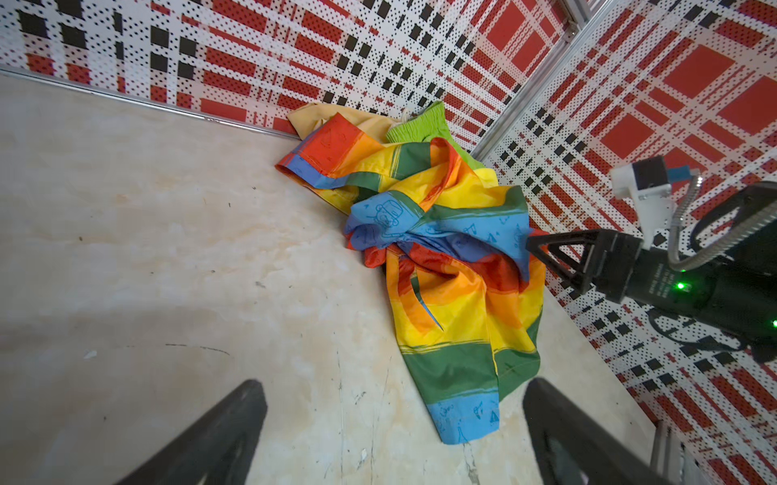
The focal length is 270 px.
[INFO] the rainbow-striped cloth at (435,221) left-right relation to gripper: right
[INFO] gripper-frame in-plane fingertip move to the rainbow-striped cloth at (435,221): right 6 centimeters, then down 5 centimeters
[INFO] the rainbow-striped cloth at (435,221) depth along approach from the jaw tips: 26 centimeters
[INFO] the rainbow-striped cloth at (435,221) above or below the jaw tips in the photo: above
